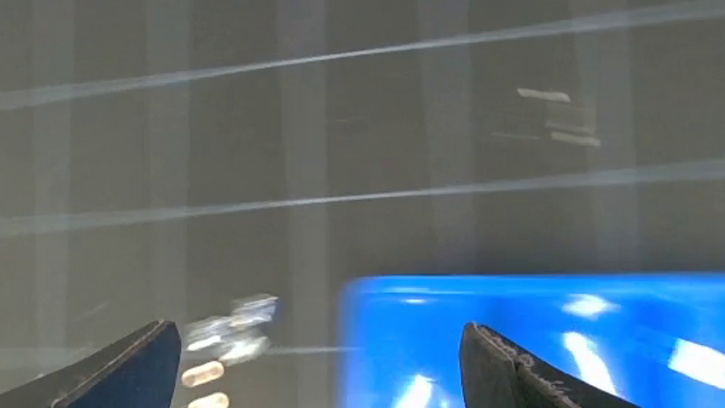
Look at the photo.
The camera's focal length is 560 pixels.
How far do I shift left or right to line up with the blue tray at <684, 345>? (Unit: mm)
right: 226 millimeters
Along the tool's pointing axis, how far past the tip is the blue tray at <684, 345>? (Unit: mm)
around 105 millimeters
